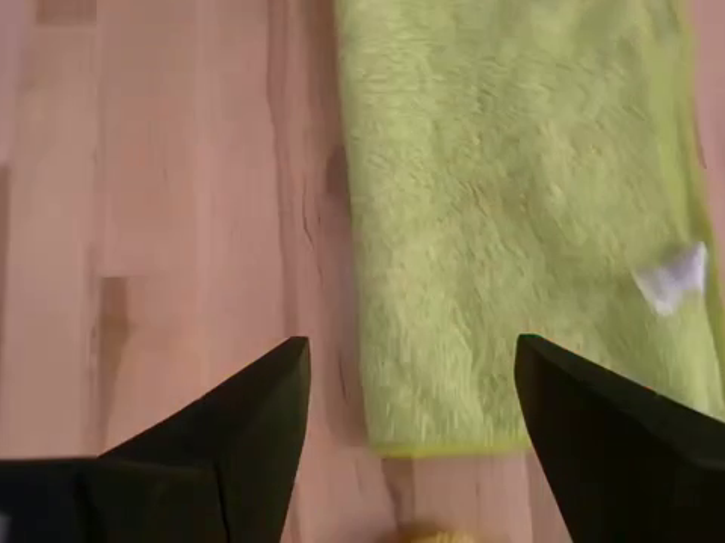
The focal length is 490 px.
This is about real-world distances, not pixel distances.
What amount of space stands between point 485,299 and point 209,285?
117mm

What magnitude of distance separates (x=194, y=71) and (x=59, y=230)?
0.095 meters

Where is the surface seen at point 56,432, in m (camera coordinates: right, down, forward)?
(-0.128, 0.067, 0.205)

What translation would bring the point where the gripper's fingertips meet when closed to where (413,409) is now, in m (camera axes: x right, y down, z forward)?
(0.008, 0.037, 0.086)

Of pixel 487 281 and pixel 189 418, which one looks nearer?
pixel 189 418

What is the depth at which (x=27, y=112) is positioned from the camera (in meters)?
0.231

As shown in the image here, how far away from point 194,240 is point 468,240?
0.119 metres

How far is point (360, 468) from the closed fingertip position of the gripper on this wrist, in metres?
0.104

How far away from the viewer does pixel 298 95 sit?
22.2cm

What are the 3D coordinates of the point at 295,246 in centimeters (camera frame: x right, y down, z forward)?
(-2.9, -1.1, 21.0)

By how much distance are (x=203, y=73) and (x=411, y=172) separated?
0.109 m

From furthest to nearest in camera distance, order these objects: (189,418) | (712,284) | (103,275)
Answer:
(103,275) → (712,284) → (189,418)

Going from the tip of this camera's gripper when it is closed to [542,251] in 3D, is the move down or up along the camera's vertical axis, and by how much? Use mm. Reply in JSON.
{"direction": "up", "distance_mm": 27}

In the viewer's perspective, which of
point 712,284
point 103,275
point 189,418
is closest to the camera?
point 189,418

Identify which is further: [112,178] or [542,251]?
[112,178]

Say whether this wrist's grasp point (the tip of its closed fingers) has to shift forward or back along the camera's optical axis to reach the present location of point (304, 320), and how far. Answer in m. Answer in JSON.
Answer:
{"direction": "forward", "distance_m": 0.096}

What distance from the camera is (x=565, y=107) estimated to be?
0.693ft

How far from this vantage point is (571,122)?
0.210 metres

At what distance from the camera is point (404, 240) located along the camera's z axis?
0.679 ft

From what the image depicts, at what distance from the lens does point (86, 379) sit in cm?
20.8

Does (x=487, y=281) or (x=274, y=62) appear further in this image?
(x=274, y=62)

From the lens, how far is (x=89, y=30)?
236 mm

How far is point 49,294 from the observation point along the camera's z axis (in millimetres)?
215

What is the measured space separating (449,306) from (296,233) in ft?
0.237

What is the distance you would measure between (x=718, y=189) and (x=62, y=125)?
11.51 inches

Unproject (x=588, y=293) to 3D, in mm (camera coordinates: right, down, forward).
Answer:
(93, 9, 197)

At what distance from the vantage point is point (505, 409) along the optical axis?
19.2 centimetres
